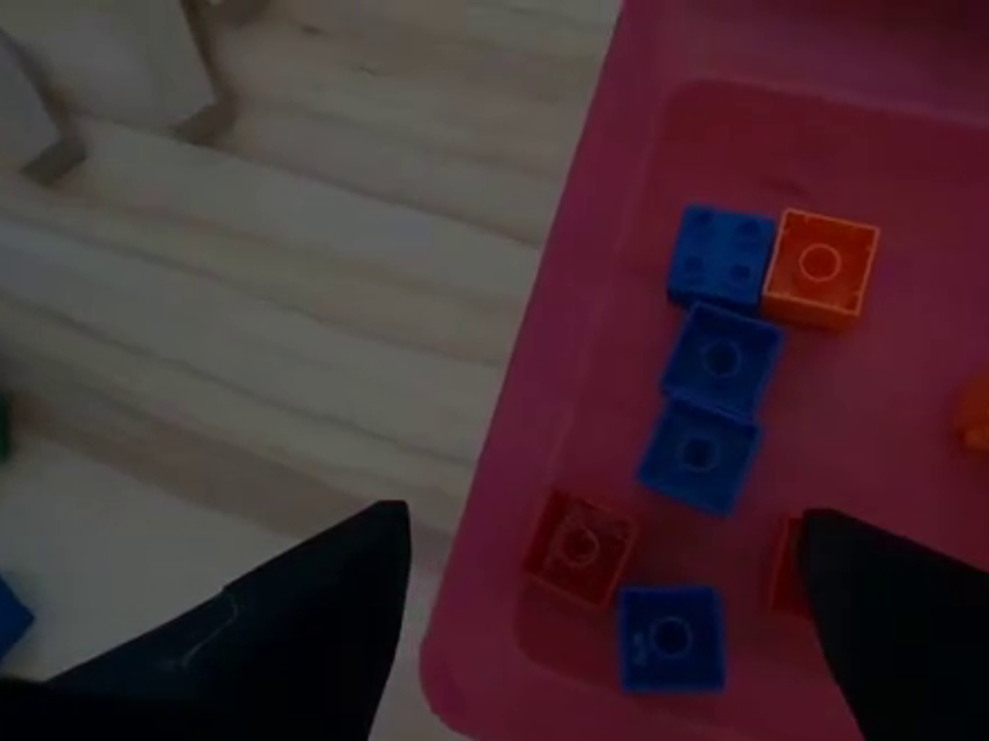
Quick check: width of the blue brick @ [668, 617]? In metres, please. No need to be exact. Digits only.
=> 0.03
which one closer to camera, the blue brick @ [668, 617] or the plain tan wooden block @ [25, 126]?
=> blue brick
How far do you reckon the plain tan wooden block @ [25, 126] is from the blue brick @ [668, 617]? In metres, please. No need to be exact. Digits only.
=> 0.35
